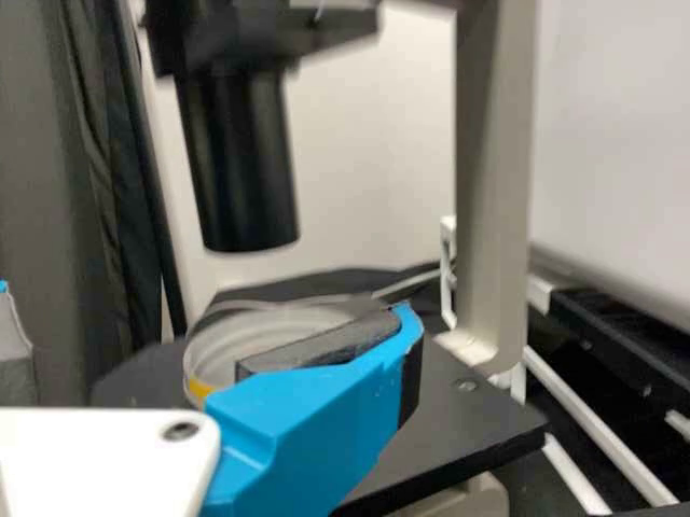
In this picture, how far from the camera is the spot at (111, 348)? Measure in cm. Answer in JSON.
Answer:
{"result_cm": 87.8}
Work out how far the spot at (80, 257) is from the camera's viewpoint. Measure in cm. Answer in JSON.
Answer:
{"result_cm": 79.9}
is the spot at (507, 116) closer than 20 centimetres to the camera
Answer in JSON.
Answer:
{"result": false}
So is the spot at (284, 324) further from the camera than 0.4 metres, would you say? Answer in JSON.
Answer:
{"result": false}
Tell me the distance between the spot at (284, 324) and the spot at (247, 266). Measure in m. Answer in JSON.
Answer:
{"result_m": 0.716}
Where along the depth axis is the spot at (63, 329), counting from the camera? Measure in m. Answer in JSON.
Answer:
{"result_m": 0.768}
